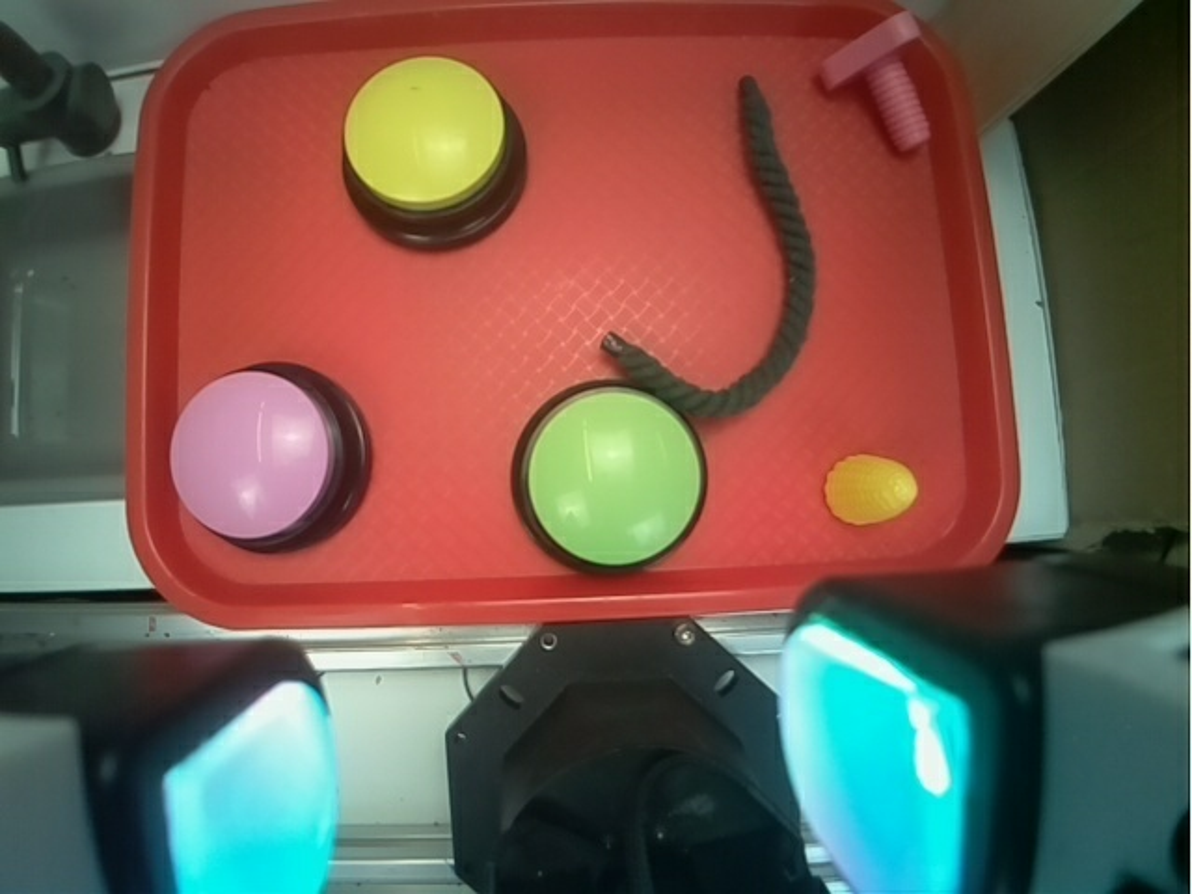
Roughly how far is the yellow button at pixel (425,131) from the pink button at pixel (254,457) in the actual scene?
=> 15.4 cm.
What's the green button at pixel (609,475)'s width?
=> 8.0 cm.
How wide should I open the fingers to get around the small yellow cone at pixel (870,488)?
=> 3.9 cm.
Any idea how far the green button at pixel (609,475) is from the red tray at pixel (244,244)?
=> 20.8 cm.
